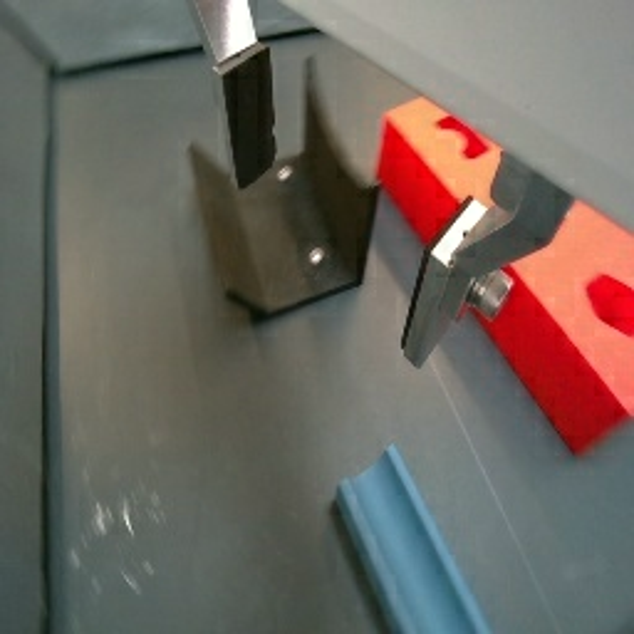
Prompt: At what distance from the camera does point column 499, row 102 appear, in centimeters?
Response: 6.4 cm.

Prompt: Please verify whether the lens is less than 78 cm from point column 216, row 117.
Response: Yes.

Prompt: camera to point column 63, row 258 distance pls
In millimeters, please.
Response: 297 mm.

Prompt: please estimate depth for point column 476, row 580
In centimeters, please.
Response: 21.2 cm.

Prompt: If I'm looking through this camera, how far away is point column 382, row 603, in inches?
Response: 7.8 in.

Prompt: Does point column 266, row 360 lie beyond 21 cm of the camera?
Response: Yes.

